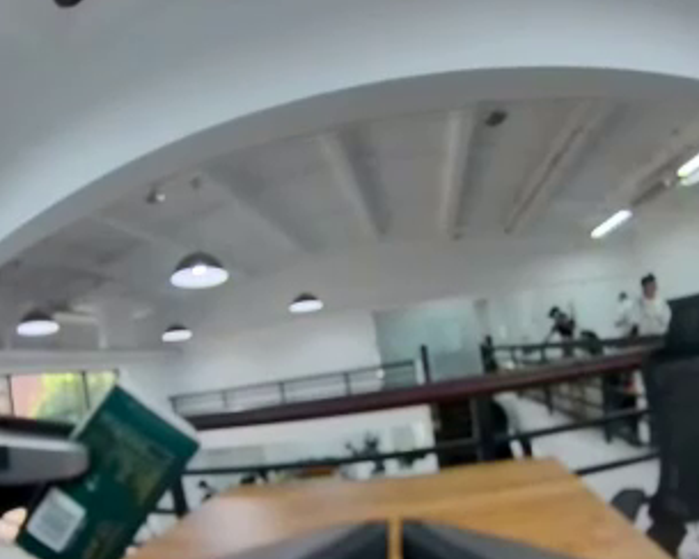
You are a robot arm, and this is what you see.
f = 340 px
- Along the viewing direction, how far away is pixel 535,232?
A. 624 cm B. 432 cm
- A
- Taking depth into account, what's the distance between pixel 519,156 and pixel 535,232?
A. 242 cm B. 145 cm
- A
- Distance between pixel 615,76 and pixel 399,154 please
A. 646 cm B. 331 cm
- B
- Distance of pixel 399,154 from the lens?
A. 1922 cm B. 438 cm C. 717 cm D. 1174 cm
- B
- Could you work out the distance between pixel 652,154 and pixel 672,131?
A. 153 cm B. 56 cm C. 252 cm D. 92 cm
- B
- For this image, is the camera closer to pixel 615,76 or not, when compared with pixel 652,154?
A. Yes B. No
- A
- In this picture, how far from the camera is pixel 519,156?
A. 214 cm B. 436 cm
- B
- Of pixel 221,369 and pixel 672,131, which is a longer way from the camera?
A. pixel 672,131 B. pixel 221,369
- B
